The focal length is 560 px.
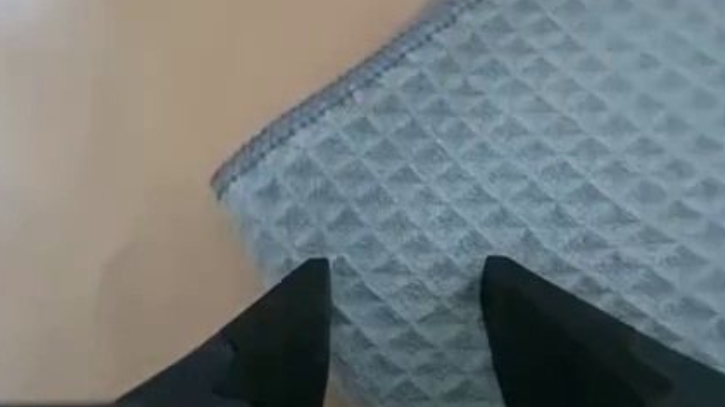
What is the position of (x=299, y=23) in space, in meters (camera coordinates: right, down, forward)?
(-0.013, -0.038, 0.118)

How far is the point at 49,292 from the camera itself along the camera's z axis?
11.0cm

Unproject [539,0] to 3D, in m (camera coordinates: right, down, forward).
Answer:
(0.038, -0.043, 0.119)

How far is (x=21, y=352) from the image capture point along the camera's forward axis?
0.11m

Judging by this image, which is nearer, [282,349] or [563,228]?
[282,349]

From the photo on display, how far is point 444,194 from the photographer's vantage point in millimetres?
111

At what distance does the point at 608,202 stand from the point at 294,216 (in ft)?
0.20

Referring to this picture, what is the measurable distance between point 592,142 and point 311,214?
0.06 metres

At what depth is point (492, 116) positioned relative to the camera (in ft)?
0.38

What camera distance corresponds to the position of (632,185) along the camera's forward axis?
0.365 ft

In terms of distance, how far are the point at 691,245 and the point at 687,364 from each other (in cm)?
4.8

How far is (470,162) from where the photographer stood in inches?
4.42

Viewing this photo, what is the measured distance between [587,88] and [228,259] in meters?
0.08

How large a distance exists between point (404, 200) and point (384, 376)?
3.4 centimetres

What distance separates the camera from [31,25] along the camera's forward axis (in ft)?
0.42

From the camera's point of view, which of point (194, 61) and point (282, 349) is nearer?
point (282, 349)

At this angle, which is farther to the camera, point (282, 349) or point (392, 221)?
point (392, 221)

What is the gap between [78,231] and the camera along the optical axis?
114mm

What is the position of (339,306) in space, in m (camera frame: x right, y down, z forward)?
(-0.004, 0.019, 0.107)

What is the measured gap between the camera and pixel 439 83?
0.12 m

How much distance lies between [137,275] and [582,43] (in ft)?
0.33
